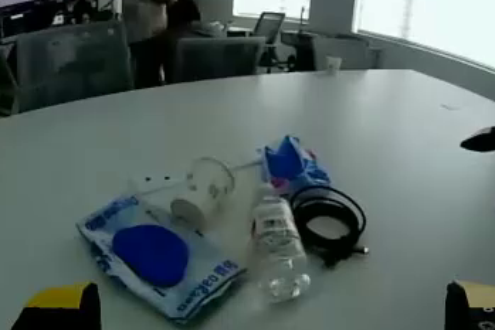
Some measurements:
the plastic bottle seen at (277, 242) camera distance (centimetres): 32.1
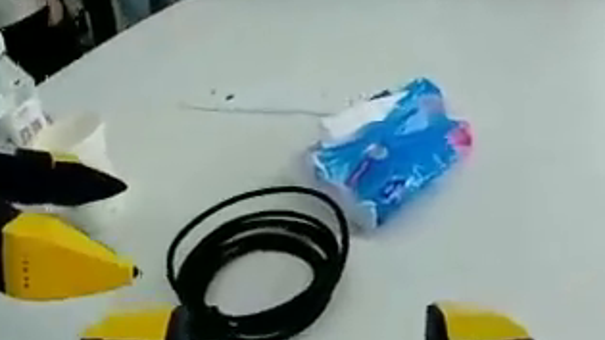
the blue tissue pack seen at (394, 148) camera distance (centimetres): 30.0
